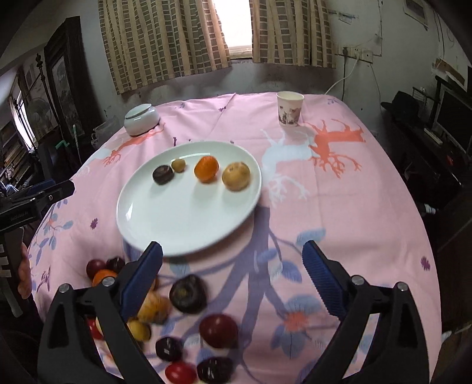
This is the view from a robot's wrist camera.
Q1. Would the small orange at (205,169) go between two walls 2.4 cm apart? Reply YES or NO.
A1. NO

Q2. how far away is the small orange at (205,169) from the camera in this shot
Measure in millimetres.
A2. 298 mm

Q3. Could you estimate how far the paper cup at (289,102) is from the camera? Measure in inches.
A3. 15.0 in

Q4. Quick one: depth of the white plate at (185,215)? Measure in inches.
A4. 10.9 in

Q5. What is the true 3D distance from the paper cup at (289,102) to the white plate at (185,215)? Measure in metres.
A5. 0.342 m

